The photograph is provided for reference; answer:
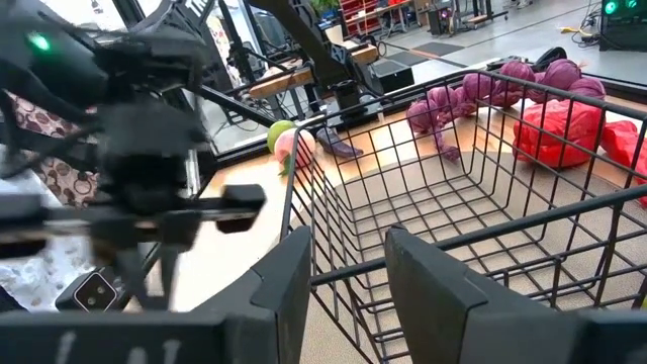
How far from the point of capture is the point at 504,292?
61 mm

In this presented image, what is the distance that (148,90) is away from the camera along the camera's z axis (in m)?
0.23

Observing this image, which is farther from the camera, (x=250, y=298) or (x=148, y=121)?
(x=148, y=121)

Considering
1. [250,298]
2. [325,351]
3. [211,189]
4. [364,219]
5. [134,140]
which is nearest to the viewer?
[250,298]

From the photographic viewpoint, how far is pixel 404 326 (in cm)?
8.7

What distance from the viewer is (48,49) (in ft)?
0.73

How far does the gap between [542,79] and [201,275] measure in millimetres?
592

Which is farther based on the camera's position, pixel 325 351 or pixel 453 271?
pixel 325 351

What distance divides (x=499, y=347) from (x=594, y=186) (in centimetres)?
37.5

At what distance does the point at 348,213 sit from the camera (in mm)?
430

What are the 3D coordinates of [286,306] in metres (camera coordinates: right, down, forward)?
(-0.007, 0.024, 0.061)

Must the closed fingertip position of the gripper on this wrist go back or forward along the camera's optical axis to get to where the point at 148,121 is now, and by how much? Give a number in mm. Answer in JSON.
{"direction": "forward", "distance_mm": 112}

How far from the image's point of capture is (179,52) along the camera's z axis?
22.0cm

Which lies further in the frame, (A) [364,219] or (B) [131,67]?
(A) [364,219]

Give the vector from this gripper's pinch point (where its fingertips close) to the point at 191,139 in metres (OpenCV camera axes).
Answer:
(-0.106, -0.049, 0.126)

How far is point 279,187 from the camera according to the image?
1.900ft

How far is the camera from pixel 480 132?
0.50m

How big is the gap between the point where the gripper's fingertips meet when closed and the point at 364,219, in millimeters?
305

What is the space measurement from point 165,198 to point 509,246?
29.3 centimetres

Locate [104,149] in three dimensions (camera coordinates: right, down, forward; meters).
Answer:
(-0.137, -0.020, 0.201)

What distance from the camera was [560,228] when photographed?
29.4 cm

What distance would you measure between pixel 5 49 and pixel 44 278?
255.2cm

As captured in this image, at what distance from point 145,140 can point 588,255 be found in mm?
352

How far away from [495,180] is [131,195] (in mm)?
363

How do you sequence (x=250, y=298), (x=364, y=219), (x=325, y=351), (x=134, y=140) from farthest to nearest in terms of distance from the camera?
(x=364, y=219), (x=325, y=351), (x=134, y=140), (x=250, y=298)

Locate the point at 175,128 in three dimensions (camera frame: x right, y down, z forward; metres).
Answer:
(-0.105, -0.037, 0.230)

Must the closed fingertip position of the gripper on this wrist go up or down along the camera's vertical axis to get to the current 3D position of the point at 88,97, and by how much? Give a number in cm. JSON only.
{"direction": "up", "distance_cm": 7.9}
